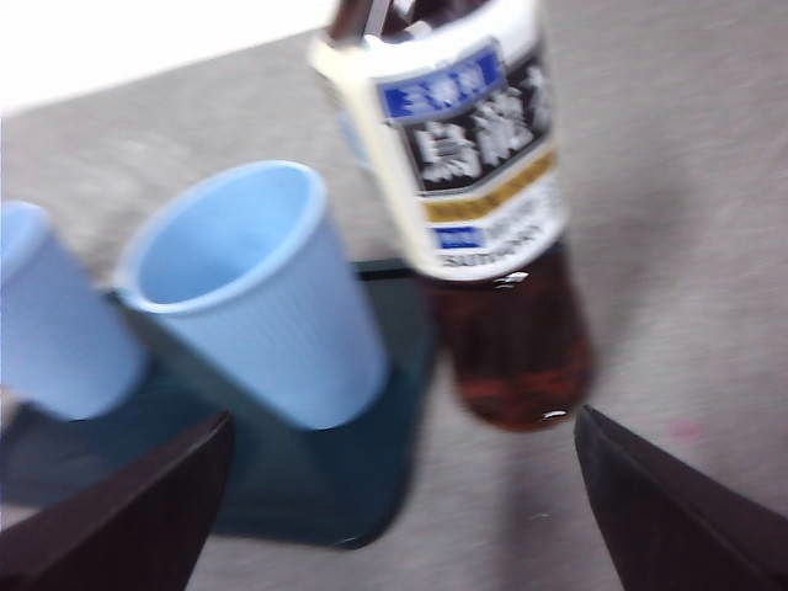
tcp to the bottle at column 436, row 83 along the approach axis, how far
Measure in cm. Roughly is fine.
3 cm
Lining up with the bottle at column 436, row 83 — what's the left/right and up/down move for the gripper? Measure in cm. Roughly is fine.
right 1 cm, up 7 cm
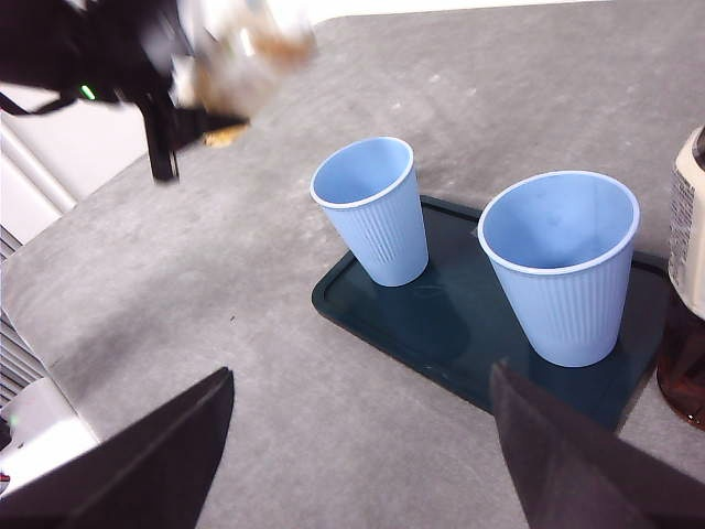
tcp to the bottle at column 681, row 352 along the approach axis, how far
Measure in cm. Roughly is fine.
11 cm
